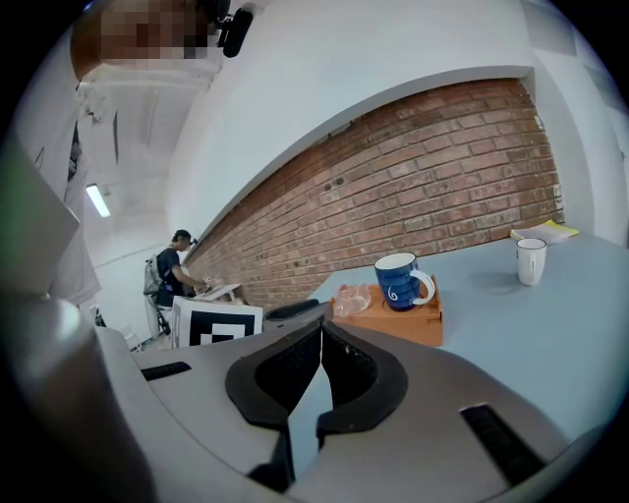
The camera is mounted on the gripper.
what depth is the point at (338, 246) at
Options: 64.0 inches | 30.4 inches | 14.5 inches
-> 30.4 inches
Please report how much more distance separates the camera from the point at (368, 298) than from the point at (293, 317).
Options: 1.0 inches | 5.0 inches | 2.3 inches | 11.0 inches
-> 5.0 inches
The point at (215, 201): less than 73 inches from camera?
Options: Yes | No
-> Yes
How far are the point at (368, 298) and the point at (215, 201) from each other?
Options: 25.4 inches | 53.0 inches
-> 53.0 inches
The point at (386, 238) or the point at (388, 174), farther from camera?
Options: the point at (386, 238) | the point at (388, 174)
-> the point at (386, 238)
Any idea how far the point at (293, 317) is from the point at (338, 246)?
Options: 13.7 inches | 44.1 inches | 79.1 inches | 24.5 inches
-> 24.5 inches
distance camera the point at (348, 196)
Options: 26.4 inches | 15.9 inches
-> 26.4 inches
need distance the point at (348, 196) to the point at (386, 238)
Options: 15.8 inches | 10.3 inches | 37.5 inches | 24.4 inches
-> 10.3 inches
